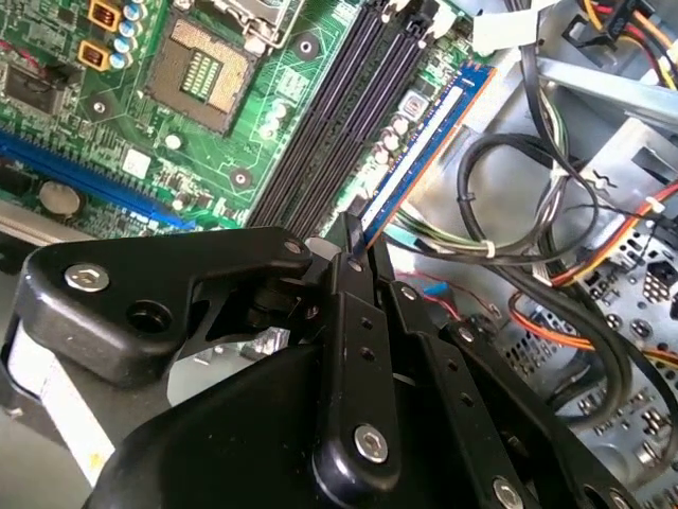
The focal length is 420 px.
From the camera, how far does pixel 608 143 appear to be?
184 mm

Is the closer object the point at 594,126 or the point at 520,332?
the point at 594,126

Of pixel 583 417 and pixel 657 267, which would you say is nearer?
pixel 583 417

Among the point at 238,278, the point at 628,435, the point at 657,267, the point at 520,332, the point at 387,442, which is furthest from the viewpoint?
the point at 520,332

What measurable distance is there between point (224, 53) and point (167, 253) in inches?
5.75

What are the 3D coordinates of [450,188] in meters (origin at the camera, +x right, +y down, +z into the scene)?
(0.068, -0.039, 0.252)

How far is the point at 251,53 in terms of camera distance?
196 millimetres

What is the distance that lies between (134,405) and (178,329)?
0.013 m

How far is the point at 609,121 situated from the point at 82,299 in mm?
247

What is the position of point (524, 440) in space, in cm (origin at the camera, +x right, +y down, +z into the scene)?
(4.1, 4.1, 9.0)

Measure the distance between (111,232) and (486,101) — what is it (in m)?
0.222

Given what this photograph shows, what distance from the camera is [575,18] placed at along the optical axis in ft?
0.654

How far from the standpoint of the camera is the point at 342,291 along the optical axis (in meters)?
0.108

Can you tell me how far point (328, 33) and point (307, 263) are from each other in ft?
0.433

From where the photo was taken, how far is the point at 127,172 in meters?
0.225

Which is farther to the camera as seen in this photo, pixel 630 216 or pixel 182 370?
pixel 182 370

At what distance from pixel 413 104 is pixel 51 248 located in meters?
0.178

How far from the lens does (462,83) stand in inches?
5.52

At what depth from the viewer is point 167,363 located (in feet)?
0.224

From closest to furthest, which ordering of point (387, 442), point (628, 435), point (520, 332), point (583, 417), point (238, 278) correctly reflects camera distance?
point (387, 442)
point (238, 278)
point (583, 417)
point (628, 435)
point (520, 332)

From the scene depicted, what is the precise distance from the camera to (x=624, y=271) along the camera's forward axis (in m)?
0.258

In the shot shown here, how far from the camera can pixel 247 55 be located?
0.195 metres

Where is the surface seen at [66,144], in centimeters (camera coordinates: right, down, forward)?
(-14.1, -5.7, 21.5)
